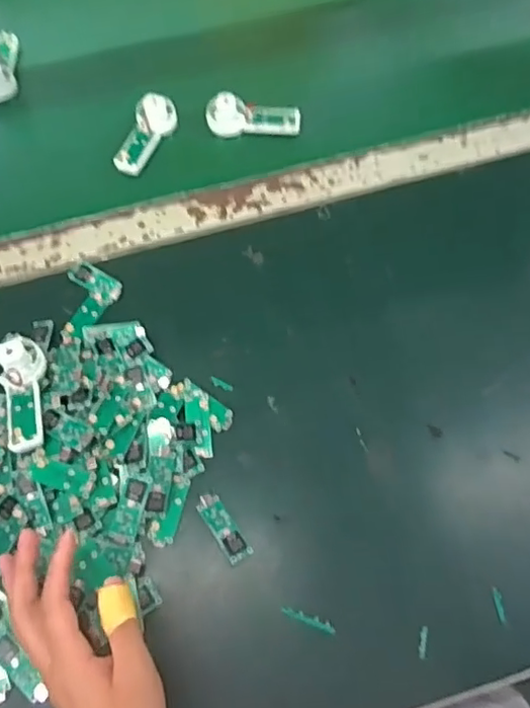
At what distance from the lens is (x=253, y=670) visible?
412mm

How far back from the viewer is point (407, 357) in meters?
0.506

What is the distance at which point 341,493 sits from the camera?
463mm

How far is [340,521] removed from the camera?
45.5cm

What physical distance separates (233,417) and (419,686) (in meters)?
0.219

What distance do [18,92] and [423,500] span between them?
1.919 ft

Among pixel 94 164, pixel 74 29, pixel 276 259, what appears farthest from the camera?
pixel 74 29

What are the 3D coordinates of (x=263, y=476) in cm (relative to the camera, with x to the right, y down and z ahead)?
(-0.2, 9.2, 46.3)

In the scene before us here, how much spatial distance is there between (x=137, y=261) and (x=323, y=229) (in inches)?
6.87

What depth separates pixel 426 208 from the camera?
1.880ft

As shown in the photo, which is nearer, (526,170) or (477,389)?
(477,389)

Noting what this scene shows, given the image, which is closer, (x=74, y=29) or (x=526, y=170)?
(x=526, y=170)

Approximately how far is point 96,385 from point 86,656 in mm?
191

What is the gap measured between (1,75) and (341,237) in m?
0.411

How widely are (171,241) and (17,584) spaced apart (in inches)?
12.42

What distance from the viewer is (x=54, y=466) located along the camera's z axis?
43.1cm

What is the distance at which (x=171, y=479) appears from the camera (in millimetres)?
445

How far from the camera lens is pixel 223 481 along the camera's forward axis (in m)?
0.457

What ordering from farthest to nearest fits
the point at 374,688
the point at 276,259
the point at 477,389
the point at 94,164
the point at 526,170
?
the point at 94,164 > the point at 526,170 > the point at 276,259 > the point at 477,389 > the point at 374,688

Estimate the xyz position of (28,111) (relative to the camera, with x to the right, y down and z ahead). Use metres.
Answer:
(-0.264, -0.271, 0.645)

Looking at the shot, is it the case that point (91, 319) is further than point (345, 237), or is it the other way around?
point (345, 237)

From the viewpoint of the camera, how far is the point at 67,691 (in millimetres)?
334

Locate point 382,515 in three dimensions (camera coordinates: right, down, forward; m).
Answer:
(0.086, 0.118, 0.458)
